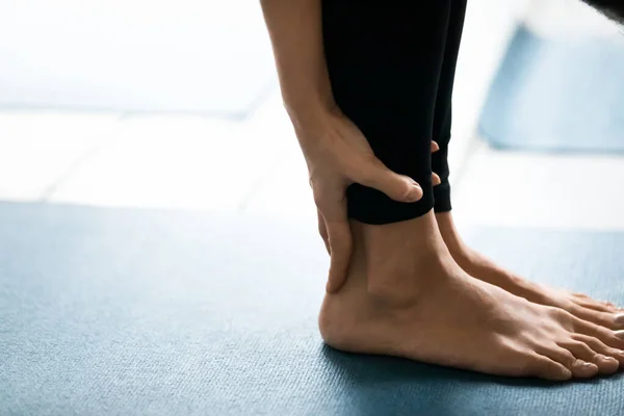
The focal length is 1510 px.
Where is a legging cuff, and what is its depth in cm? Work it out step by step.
Position in the image: (384, 206)
Edges: (347, 204), (432, 207)
Size in the image = √((432 − 347)² + (207 − 204)²) = 85 px
True size ≈ 9.0 cm
Distance from the camera = focal length × true size ÷ size in the image = 1510 × 9.0 ÷ 85 = 159.9 cm
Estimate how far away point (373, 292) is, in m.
1.662
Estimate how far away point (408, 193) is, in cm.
156.0
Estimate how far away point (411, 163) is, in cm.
159.6
